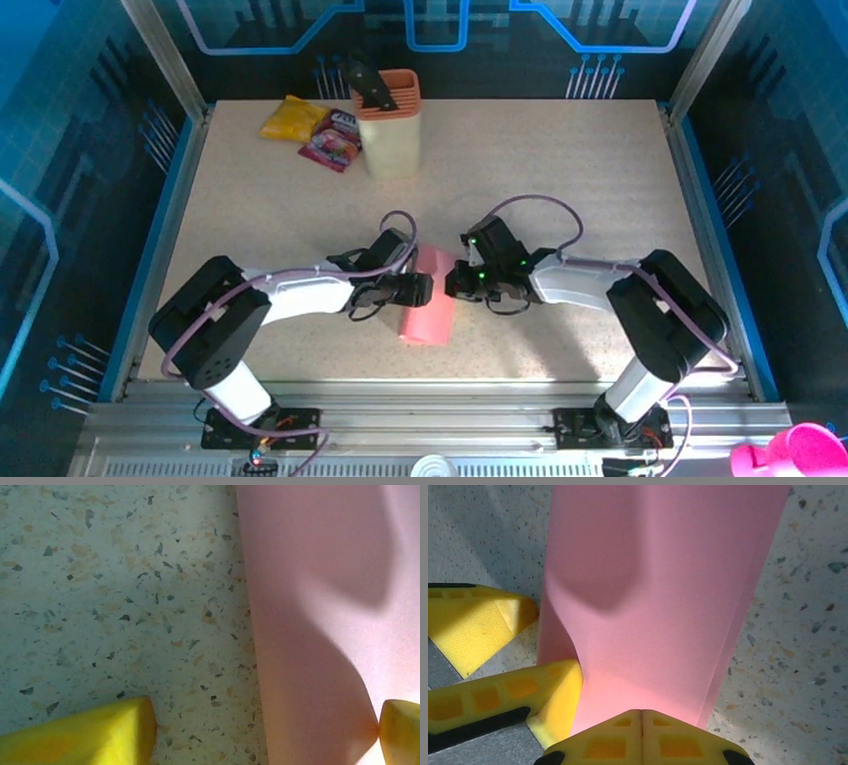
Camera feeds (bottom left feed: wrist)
What's the planar correction from the current tool axis to the sheet at [364, 586]?
A. 29 mm right / 29 mm up
B. 29 mm left / 29 mm down
C. 29 mm left / 29 mm up
D. 29 mm right / 29 mm down
Answer: A.
How far does the arm still need to advance before the fingertips are even with the sheet at [364, 586]?
Answer: 24 mm
